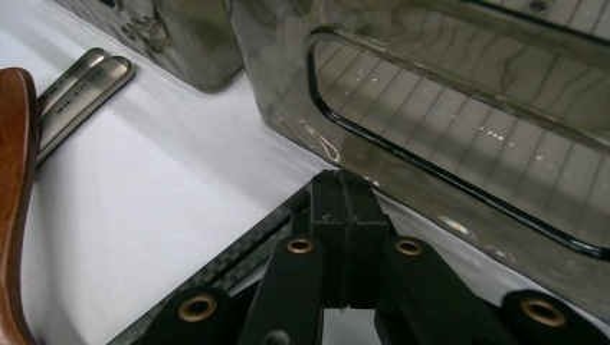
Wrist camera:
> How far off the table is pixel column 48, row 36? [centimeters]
0 centimeters.
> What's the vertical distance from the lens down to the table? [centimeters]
11 centimeters.
